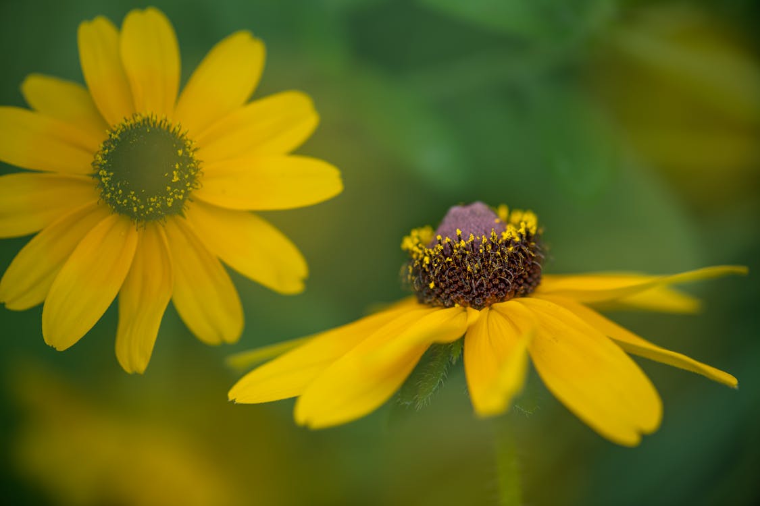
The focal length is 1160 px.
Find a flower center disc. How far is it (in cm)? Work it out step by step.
Pixel: (475, 258)
Opposite edges: (406, 273), (540, 244)
Size in pixels = √((540 - 406)² + (273 - 244)²) = 137 px
Real size ≈ 1.5 cm
Depth = focal length × real size / size in pixels = 1160 × 1.5 / 137 = 12.7 cm
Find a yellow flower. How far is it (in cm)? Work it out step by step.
Pixel: (494, 331)
Opposite edges: (232, 388), (742, 270)
Size in pixels = √((742 - 232)² + (388 - 270)²) = 523 px
Real size ≈ 5.4 cm
Depth = focal length × real size / size in pixels = 1160 × 5.4 / 523 = 12.0 cm
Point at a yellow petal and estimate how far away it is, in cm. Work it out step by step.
Pixel: (623, 284)
Opposite edges: (535, 291), (746, 272)
Size in pixels = √((746 - 535)² + (291 - 272)²) = 212 px
Real size ≈ 2.4 cm
Depth = focal length × real size / size in pixels = 1160 × 2.4 / 212 = 13.1 cm
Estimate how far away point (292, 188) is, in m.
0.122
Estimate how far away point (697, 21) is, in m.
0.179
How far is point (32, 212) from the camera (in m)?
0.119
